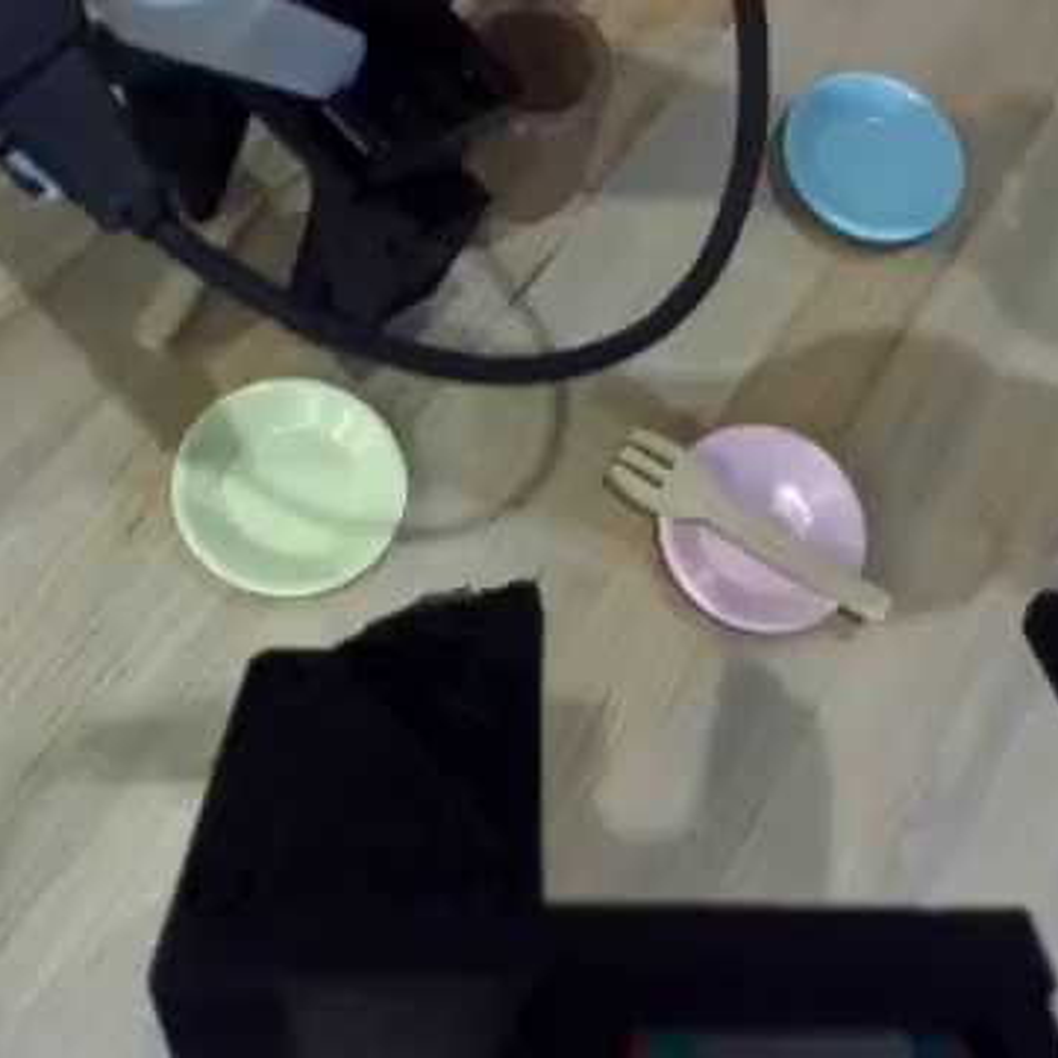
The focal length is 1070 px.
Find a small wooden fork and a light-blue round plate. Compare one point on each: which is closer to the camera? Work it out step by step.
Small wooden fork: pixel (747, 530), depth: about 38.7 cm
Light-blue round plate: pixel (874, 154), depth: about 45.2 cm
Depths: 38.7 < 45.2
Closer: small wooden fork
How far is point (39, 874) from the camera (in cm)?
33.8
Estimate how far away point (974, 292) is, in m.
0.449
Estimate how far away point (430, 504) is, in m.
0.389
